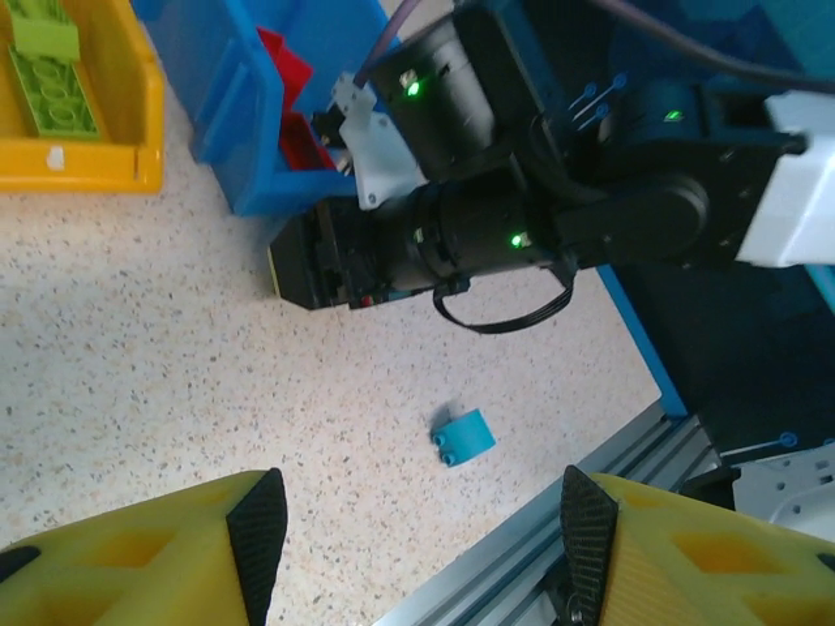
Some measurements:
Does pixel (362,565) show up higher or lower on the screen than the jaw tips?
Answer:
Lower.
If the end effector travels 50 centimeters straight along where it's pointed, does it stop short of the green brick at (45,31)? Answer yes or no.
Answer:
No.
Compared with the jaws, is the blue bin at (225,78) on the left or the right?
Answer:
Left.
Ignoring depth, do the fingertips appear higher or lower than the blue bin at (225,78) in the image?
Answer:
Lower.
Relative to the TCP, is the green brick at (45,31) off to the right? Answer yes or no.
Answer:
No.
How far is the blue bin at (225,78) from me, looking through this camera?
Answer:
Approx. 32.1 centimeters.
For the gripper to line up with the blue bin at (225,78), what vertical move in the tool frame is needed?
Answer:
Up by 5.9 centimeters.
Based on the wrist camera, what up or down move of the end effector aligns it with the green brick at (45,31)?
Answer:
Up by 8.5 centimeters.
